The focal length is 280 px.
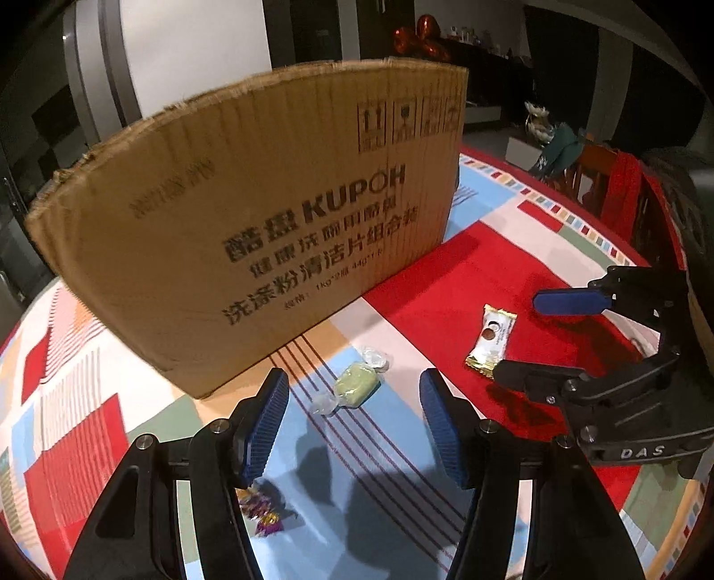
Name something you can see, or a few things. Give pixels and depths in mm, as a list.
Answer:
- green candy [358,385]: 148 mm

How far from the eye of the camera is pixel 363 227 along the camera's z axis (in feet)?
0.487

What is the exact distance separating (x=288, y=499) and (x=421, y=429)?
8.4 centimetres

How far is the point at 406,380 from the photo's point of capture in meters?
0.158

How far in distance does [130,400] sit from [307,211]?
0.640 ft

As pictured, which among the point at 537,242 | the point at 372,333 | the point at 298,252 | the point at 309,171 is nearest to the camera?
the point at 309,171

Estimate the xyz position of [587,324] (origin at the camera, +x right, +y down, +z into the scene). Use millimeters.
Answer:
(196, 17, 169)

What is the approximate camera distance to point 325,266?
149mm

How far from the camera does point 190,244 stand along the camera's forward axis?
89 mm

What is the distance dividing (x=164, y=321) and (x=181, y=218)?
4.9 cm

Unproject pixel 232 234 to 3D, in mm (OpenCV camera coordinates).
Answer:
(-48, -28, 100)

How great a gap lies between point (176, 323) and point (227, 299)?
0.028 m

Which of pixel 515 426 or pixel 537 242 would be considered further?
pixel 537 242

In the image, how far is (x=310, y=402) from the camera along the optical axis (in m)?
0.153

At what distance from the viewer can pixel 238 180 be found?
0.086m

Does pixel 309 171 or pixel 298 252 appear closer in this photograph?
pixel 309 171

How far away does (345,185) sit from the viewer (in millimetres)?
120

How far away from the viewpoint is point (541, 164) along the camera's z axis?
43.4 cm
